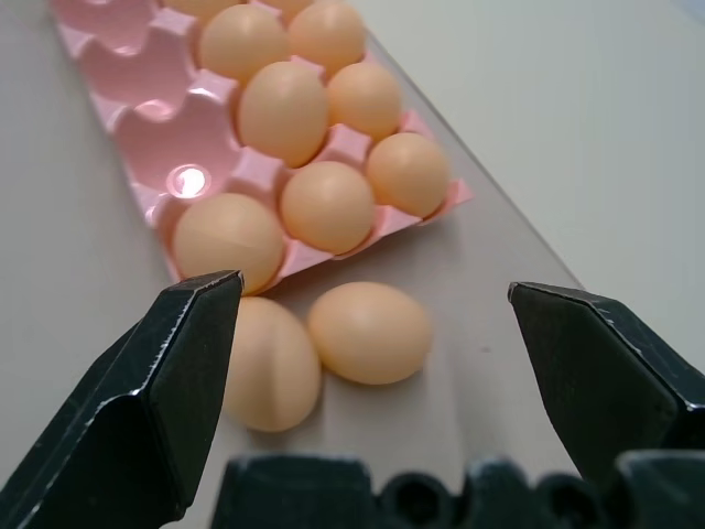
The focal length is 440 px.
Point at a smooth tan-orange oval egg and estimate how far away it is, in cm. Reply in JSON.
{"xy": [272, 386], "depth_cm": 13.9}
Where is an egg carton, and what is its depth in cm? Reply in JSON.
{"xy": [182, 115], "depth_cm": 18.4}
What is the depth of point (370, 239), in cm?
17.8
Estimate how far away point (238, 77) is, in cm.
19.6
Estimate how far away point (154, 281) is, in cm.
17.4
